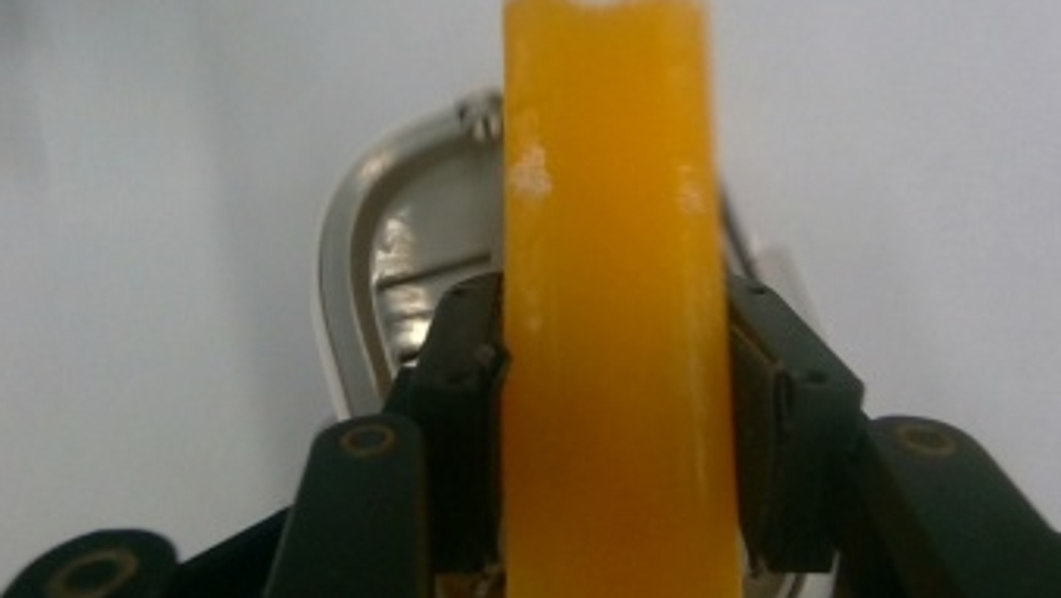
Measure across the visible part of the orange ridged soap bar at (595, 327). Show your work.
Real span ~ 2.7 cm
Edge pixels: (504, 330), (723, 323)
Span in pixels = sqrt((723 - 504)**2 + (330 - 323)**2) = 219 px
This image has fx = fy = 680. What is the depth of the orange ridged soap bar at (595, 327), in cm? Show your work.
Distance = focal length * real span / span in pixels = 680 * 2.7 / 219 = 8.4 cm
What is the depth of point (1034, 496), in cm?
17.2
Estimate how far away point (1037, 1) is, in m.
0.195
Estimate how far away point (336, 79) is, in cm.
19.9
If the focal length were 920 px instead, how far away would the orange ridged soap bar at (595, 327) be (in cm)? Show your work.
Distance = focal length * real span / span in pixels = 920 * 2.7 / 219 = 11.3 cm
